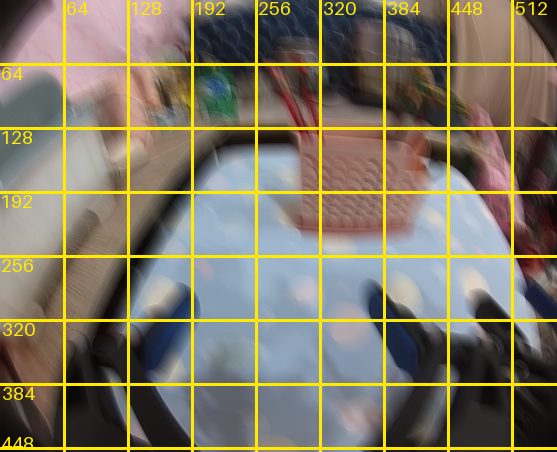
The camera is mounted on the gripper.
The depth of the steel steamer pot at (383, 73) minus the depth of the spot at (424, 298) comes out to 33.9 cm.
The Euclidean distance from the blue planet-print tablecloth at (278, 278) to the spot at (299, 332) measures 7.4 cm.
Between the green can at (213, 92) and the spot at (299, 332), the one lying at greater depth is the green can at (213, 92).
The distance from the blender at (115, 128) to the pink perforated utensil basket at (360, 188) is 65.7 cm.
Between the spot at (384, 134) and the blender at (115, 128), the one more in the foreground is the spot at (384, 134).
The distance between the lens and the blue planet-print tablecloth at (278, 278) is 26.4 cm.
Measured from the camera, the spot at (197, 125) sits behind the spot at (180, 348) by 33.7 cm.
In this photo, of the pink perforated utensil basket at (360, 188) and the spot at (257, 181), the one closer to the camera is the pink perforated utensil basket at (360, 188).
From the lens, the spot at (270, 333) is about 21.4 cm away.
